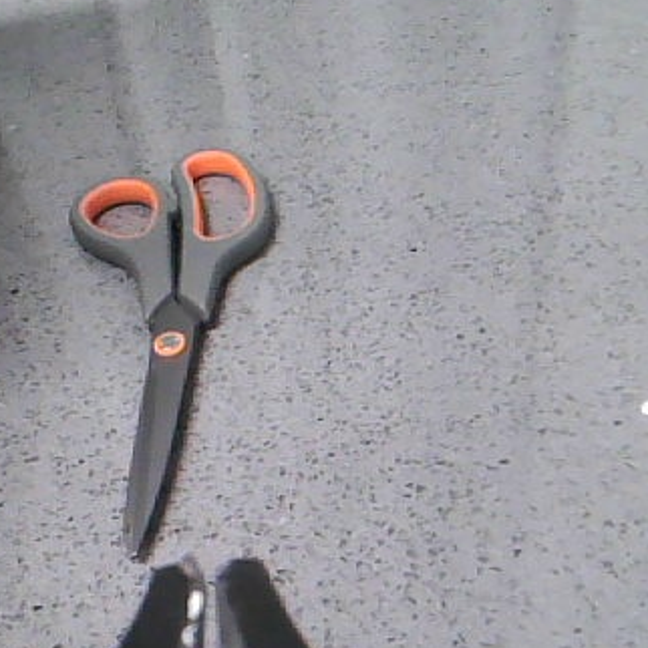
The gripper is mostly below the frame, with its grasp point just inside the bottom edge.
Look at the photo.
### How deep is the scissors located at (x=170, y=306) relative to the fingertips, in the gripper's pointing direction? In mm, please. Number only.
225

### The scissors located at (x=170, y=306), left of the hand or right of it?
left

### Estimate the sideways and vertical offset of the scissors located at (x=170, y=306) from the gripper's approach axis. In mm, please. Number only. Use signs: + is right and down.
(-10, 29)

